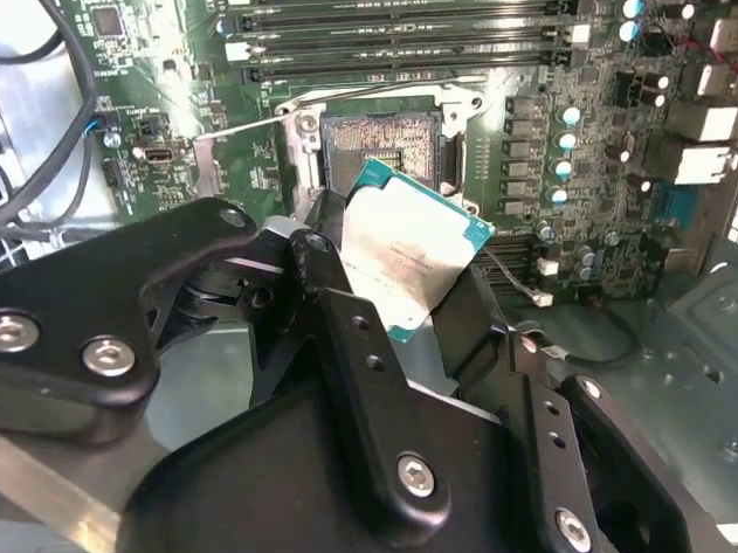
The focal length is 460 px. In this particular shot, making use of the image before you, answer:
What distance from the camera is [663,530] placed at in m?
0.08

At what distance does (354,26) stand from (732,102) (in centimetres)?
17.3

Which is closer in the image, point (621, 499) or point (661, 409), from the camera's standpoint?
point (621, 499)

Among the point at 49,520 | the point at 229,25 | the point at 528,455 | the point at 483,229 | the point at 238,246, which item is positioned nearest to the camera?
the point at 49,520

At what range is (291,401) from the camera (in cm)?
7.5

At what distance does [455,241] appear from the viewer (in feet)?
0.47

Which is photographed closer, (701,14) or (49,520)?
(49,520)

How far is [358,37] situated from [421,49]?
3.0cm

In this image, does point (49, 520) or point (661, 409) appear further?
point (661, 409)

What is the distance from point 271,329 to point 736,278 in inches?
8.51

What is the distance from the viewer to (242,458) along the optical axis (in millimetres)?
62

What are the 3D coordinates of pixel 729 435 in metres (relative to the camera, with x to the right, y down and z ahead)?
(0.143, 0.063, 0.182)

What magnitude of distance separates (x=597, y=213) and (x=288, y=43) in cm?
18.4

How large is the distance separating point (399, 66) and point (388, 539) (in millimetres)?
206

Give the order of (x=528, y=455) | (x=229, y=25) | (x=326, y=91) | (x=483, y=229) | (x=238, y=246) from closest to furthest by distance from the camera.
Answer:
1. (x=528, y=455)
2. (x=238, y=246)
3. (x=483, y=229)
4. (x=229, y=25)
5. (x=326, y=91)

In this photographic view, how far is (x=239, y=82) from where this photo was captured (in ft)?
0.72

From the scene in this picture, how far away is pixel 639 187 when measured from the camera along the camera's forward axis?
24.1 centimetres

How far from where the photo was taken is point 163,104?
8.80 inches

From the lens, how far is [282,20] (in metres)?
0.20

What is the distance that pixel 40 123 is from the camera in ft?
0.78

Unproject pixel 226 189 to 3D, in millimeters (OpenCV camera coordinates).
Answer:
(-76, -46, 245)

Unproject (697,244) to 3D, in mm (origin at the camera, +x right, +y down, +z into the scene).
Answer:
(172, -17, 240)
